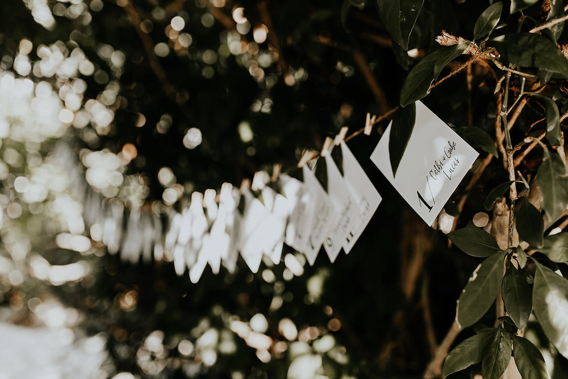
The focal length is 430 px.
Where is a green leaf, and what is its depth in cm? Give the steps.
Pixel: (480, 290)
Edge pixels: (461, 327), (500, 252)
Span in the image = √((500 - 461)² + (327 - 252)²) = 85 px
True span ≈ 6.5 cm
Distance = focal length · true span / span in the image = 430 · 6.5 / 85 = 32.9 cm
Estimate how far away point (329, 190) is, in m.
0.482
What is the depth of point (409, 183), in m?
0.387
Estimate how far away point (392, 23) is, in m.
0.336
